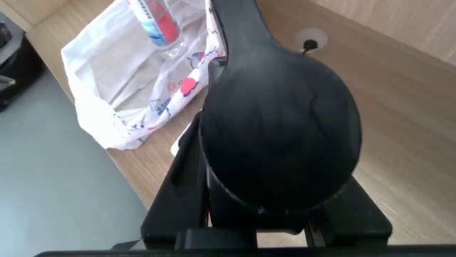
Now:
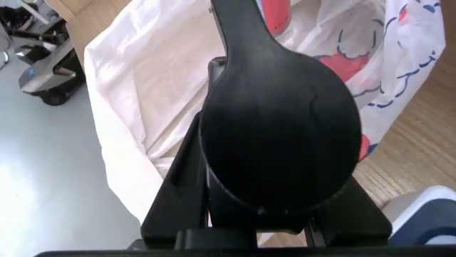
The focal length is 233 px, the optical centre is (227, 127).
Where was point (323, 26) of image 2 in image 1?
[201, 37]
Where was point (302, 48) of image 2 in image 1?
[190, 49]
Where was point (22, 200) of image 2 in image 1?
out of view
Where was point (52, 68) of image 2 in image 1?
out of view
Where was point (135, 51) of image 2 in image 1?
[92, 51]
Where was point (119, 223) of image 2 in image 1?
[75, 216]
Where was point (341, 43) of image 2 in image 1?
hidden
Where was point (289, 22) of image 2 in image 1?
[178, 36]
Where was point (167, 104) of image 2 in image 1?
[113, 83]
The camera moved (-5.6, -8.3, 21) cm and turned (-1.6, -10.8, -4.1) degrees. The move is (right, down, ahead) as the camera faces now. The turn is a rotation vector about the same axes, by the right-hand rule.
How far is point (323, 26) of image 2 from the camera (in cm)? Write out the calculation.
Match in image 1: (201, 37)
Lens distortion: small
With the camera's turn undone = (201, 37) rotated by (1.6, 10.8, 4.1) degrees = (252, 29)
Disparity in x = 252 - 323 = -71 px
Pixels from centre = 252 - 227 = 25 px
Depth = (focal length · move right - pixels from centre · move ahead) / disparity = (233 · (-5.6) - 25 · 21) / (-71) = (-1304.8 - 525) / (-71) = -1829.8 / (-71) = 25.8 cm
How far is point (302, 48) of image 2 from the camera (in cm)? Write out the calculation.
Match in image 1: (190, 49)
Lens distortion: small
With the camera's turn undone = (190, 49) rotated by (1.6, 10.8, 4.1) degrees = (240, 42)
Disparity in x = 240 - 302 = -62 px
Pixels from centre = 240 - 227 = 13 px
Depth = (focal length · move right - pixels from centre · move ahead) / disparity = (233 · (-5.6) - 13 · 21) / (-62) = (-1304.8 - 273) / (-62) = -1577.8 / (-62) = 25.4 cm
